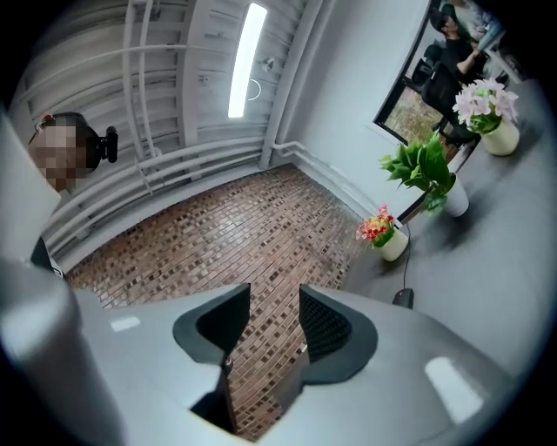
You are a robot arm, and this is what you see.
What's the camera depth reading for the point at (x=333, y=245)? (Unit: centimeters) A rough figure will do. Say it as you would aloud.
One hundred sixty-five centimetres

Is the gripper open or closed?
The gripper is open.

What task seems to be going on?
The gripper seems to be about to handle or arrange the potted plants on the table.

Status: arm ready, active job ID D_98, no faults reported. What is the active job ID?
The active job ID is D_98.

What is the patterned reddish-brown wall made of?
Brick

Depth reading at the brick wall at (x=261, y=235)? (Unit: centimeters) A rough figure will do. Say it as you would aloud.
One hundred forty-four centimetres

